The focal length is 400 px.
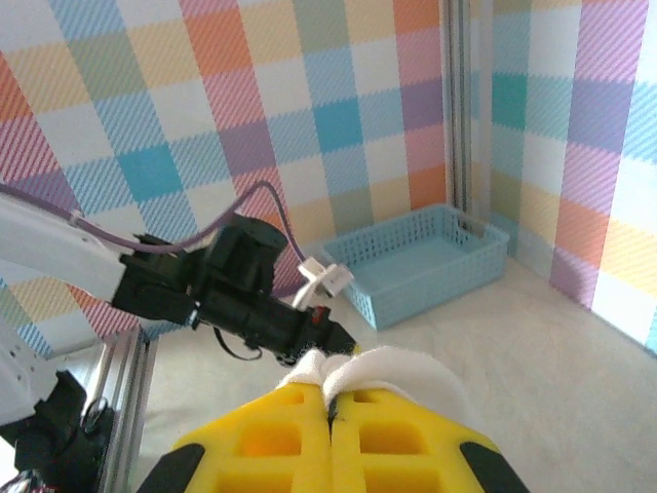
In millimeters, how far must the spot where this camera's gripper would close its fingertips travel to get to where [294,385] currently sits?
12

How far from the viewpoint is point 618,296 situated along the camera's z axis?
1.864 feet

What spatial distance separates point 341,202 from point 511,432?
501 millimetres

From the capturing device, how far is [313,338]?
1.410ft

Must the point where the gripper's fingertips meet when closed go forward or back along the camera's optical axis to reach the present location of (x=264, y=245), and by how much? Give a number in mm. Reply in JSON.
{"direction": "forward", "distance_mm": 298}

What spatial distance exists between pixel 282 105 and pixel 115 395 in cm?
56.2

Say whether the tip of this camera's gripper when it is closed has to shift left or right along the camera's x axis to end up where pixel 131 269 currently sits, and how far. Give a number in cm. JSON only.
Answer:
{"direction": "left", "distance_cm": 18.1}

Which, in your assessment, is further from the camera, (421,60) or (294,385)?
(421,60)

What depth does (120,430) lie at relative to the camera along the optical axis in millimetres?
589

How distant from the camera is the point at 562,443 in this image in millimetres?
457

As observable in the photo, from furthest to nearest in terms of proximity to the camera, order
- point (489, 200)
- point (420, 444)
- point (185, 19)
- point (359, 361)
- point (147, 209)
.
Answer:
point (489, 200) → point (147, 209) → point (185, 19) → point (359, 361) → point (420, 444)

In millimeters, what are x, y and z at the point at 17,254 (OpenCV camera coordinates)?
(-272, 6, 355)

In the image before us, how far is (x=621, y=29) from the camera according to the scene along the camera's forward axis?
1.521 feet

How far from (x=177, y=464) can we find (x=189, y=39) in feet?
2.290

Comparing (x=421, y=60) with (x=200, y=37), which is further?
(x=421, y=60)

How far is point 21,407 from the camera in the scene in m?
0.436

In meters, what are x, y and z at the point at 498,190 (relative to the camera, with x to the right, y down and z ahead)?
(0.334, -0.110, 0.769)

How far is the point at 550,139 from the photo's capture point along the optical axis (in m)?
0.610

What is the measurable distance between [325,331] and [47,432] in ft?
1.117

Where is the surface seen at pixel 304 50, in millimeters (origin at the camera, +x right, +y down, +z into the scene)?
(-33, -334, 680)

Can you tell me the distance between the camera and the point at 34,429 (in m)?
0.451

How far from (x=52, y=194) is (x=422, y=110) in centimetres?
67.9

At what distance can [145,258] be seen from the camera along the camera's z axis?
0.404m

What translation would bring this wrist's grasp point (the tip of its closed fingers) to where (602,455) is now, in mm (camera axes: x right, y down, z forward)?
(303, 192, 345)

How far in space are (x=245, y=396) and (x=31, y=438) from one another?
0.858 feet

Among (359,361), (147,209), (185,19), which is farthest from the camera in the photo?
(147,209)

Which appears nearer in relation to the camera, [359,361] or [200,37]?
[359,361]
